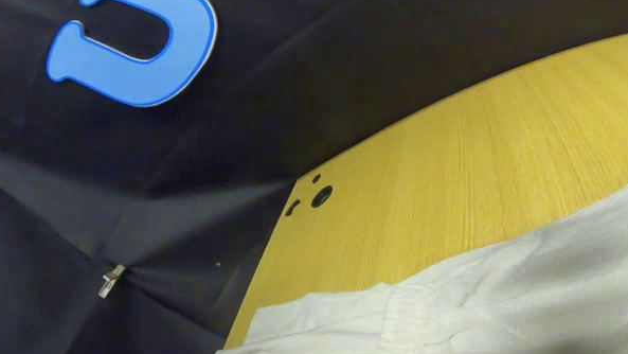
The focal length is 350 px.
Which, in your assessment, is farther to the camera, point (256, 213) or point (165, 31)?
point (256, 213)

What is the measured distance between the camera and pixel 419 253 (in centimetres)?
36.6

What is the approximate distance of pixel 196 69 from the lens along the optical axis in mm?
565

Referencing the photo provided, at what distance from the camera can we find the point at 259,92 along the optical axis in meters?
0.61

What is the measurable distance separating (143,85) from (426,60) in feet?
1.64

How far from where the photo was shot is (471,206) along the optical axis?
0.36 metres

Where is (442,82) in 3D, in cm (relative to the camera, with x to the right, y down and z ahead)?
(21.9, -20.4, 55.8)

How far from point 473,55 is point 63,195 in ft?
3.29

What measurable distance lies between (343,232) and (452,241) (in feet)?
0.74

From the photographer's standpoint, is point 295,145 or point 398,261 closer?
point 398,261

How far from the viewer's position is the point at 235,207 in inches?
32.23

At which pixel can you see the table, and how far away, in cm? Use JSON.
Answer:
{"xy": [553, 141], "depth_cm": 32.4}

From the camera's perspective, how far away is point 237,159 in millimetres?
731

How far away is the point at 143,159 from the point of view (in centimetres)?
70.8

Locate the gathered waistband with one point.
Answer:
(406, 332)

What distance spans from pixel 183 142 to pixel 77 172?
32.7 cm

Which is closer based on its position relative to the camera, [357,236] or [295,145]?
[357,236]

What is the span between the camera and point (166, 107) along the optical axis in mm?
620

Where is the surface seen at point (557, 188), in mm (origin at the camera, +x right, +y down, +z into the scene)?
(240, -5, 277)

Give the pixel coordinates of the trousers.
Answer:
(605, 321)
